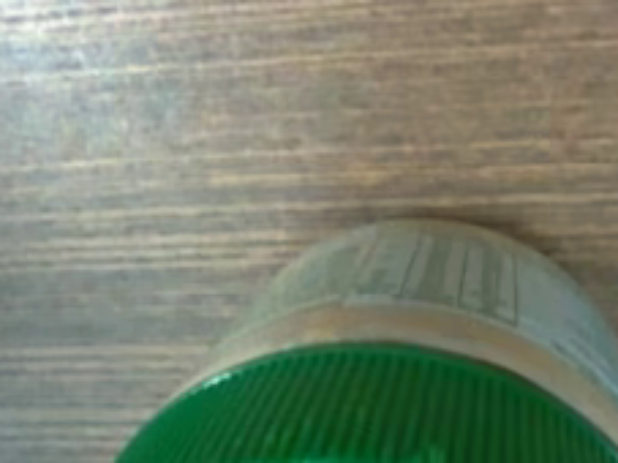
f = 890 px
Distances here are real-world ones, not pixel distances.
What is the distance between point (534, 83) and point (83, 167), measured point to point? -> About 7.7 cm.
What's the depth of point (83, 167) in this frame? -> About 15.5 cm.
Say the depth of point (251, 257). -> About 15.2 cm.
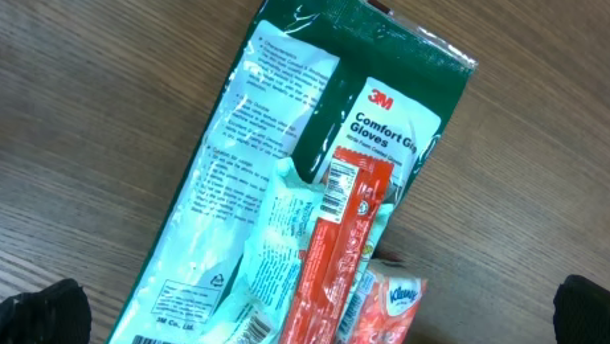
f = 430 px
What is the distance between point (110, 12) and point (113, 76), measured point to point? -> About 3.4 cm.
What's the depth of point (574, 287) in this frame? -> About 8.1 cm.
Say the depth of point (113, 76). -> About 24.3 cm.
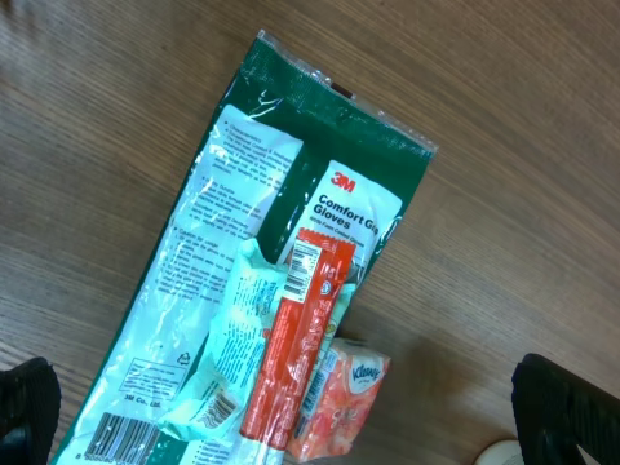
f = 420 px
What is the distance between point (136, 361) and point (255, 218), measured point to point? -> About 10.8 cm.
What's the depth of point (310, 311) in this frame? -> About 23.0 cm.
Say the depth of point (40, 235). -> About 23.3 cm.
